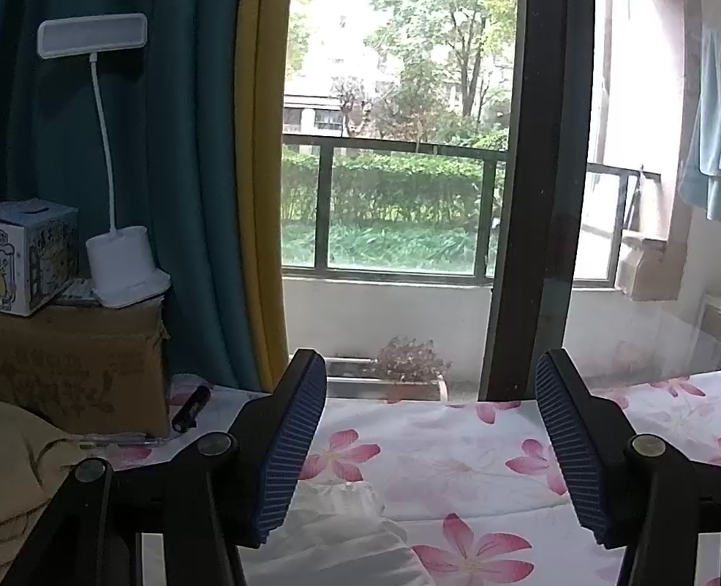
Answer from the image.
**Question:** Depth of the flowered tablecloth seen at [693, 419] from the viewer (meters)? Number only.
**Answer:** 0.492

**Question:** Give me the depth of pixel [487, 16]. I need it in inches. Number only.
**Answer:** 21.5

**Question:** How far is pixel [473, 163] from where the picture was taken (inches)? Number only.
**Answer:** 25.0

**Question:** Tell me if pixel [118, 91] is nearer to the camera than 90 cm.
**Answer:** Yes.

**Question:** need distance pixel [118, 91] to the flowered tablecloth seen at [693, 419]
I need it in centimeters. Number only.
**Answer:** 89.3

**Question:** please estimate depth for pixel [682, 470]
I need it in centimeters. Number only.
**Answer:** 6.0

